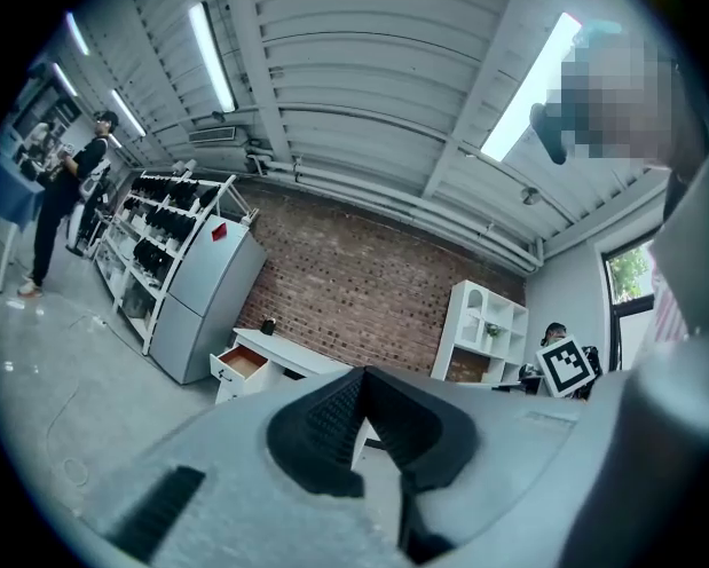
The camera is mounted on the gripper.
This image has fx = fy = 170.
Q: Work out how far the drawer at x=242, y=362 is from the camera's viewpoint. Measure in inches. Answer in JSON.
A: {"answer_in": 44.9}
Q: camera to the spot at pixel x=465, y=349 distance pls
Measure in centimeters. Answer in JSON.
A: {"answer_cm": 156.6}
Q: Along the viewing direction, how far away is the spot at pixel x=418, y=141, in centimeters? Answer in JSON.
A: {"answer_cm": 136.9}
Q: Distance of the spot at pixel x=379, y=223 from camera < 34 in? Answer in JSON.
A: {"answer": false}
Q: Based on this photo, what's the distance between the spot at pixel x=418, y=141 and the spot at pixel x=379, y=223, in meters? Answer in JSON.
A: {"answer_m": 1.032}
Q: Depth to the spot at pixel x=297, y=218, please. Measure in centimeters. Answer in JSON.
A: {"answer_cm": 207.5}
